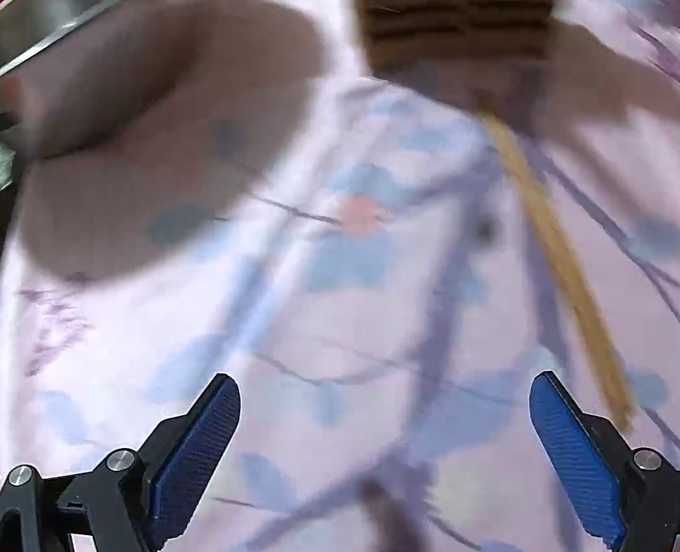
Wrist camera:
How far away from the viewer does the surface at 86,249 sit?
~22.1 cm
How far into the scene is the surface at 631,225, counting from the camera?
~17.5 cm
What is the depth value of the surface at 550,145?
~20.3 cm
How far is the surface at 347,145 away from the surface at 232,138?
~7.5 cm
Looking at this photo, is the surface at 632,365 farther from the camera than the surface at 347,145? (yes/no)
No
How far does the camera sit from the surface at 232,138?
~23.7 cm
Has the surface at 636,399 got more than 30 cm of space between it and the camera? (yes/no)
No
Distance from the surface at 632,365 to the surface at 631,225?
~8.0 cm
